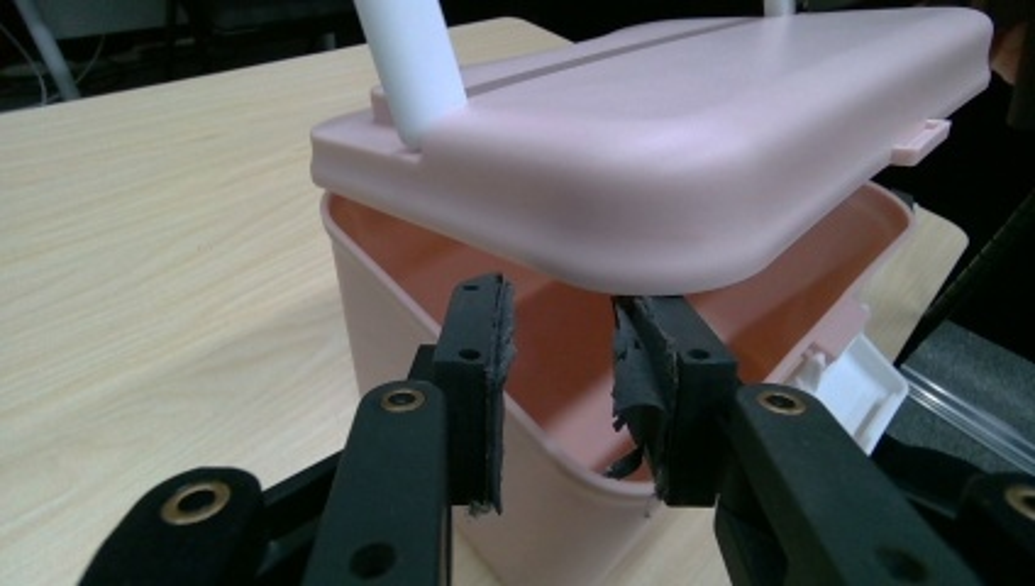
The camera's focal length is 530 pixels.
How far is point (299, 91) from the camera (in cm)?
51.2
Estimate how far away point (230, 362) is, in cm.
28.4
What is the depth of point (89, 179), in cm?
37.8
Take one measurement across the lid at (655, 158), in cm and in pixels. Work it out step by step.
True size ≈ 19.0 cm
Endpoints: (316, 181), (913, 141)
Size in pixels = √((913 - 316)² + (181 - 141)²) = 598 px
